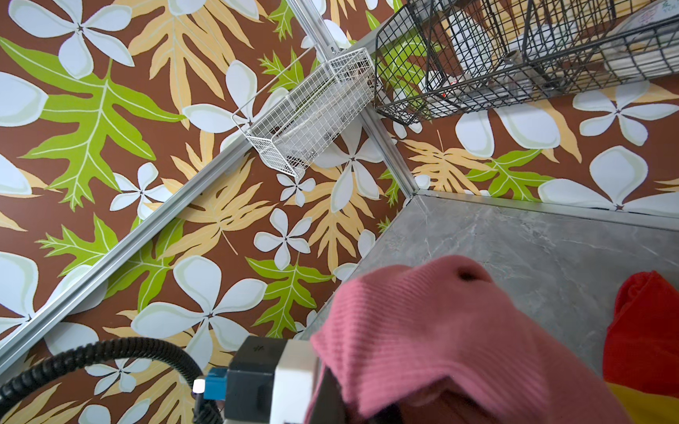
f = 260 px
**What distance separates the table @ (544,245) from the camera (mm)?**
432 millimetres.

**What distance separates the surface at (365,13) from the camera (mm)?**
508 millimetres.

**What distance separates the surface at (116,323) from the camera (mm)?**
532 millimetres.

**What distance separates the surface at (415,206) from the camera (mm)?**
733 millimetres.

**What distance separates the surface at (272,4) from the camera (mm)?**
587 millimetres.

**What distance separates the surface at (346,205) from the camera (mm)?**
746 millimetres.

